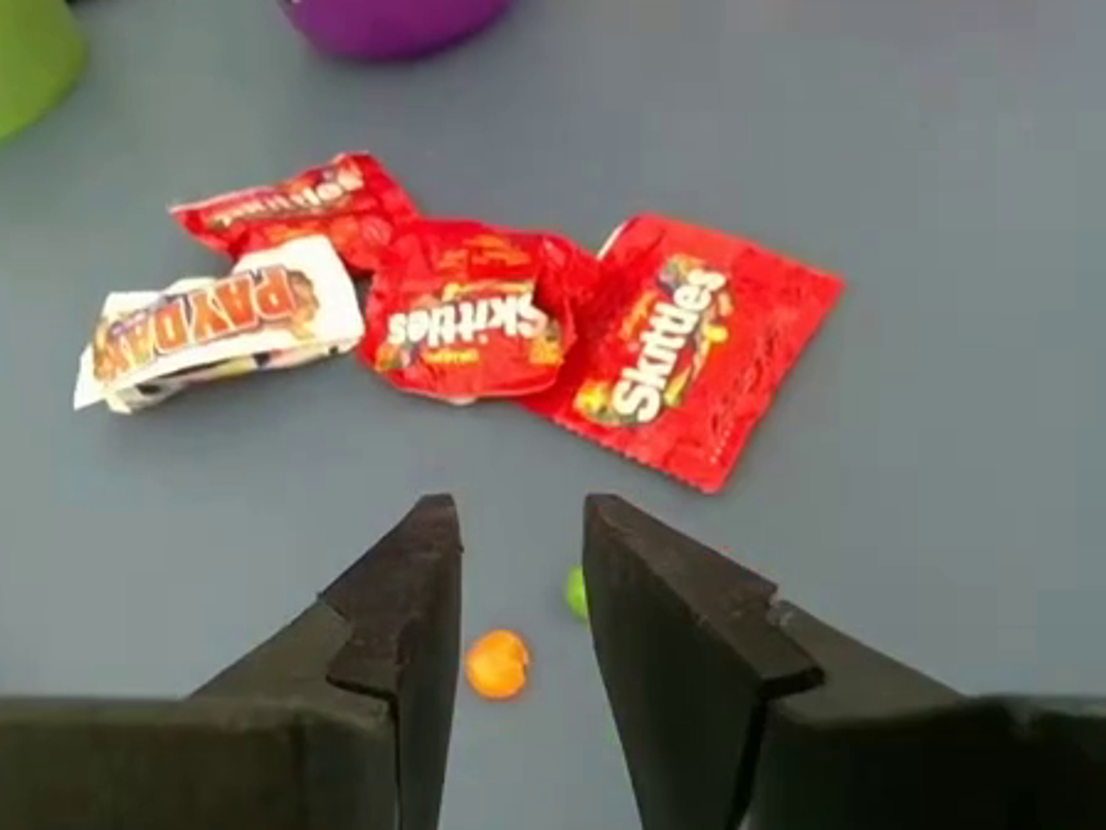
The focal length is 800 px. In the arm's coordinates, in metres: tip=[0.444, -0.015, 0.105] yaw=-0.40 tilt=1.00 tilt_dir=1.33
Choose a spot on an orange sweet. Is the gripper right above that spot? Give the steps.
Orange sweet: at (497, 658)
Going straight down, the gripper lands at: (596, 737)
Error right in the picture ≈ -0.022 m
Error up in the picture ≈ 0.019 m
Picture right, in the arm's axes = (cos(yaw), sin(yaw)) = (cos(-0.40), sin(-0.40)) = (0.921, -0.389)
Picture up, in the arm's axes = (-sin(yaw), cos(yaw)) = (0.389, 0.921)
Move = error right · picture right + error up · picture up = -0.022 · (0.921, -0.389) + 0.019 · (0.389, 0.921) = (-0.013, 0.026) m
Target = tip + move = (0.444, -0.015) + (-0.013, 0.026) = (0.431, 0.011) m
Distance to move = √((-0.013)² + 0.026²) = 0.029 m
Lined up (within 0.02 m)? 0.029 ≥ 0.02, so no
